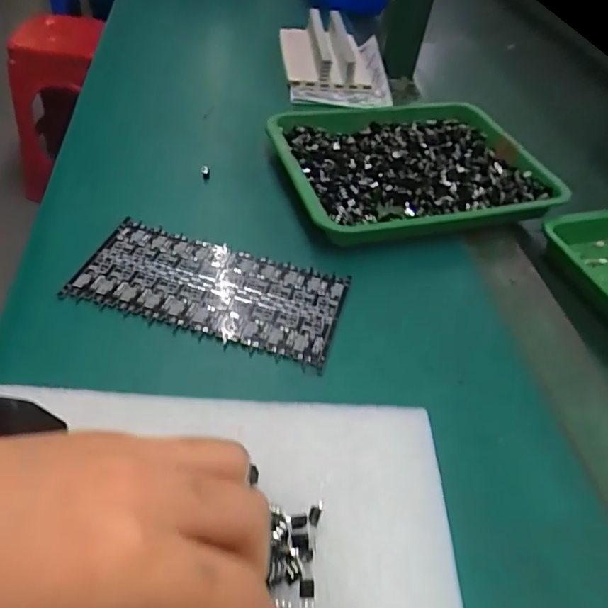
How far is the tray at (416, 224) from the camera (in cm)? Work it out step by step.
Endpoints: (295, 189), (551, 171)
Actual size ≈ 21.8 cm
Size in the image = √((551 − 295)² + (189 − 171)²) = 257 px
Focal length ≈ 500 px
Depth = focal length × actual size ÷ size in the image = 500 × 21.8 ÷ 257 = 42.4 cm
